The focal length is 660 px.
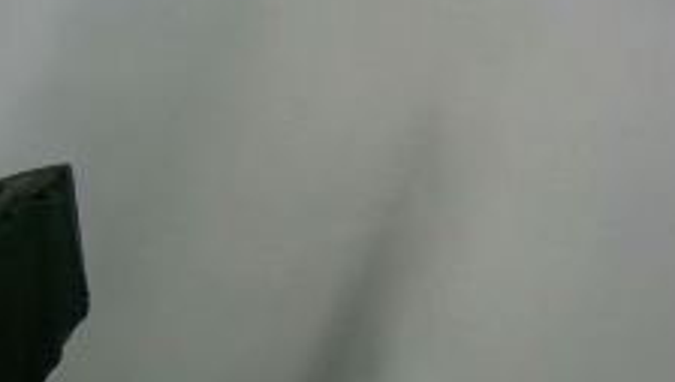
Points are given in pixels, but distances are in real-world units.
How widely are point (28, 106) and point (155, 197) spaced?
0.050 meters

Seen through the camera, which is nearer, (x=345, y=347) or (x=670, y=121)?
(x=345, y=347)

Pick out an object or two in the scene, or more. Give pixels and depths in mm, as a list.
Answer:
- bare sheet [384, 34]: 217 mm

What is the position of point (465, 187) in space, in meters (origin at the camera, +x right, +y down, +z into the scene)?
(0.041, -0.001, 0.207)

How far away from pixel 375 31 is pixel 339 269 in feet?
0.262

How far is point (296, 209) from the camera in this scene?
203 millimetres

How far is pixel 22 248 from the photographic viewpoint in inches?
2.93

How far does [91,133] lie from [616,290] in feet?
0.559

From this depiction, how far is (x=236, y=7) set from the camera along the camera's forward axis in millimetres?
216

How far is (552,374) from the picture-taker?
7.74 inches

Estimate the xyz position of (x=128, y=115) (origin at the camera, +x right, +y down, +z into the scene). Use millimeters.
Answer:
(-66, -24, 206)

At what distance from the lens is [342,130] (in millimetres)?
209

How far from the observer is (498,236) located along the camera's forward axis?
0.204m

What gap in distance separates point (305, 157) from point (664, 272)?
0.118m

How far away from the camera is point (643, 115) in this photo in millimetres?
215

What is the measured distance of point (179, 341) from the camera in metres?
0.193
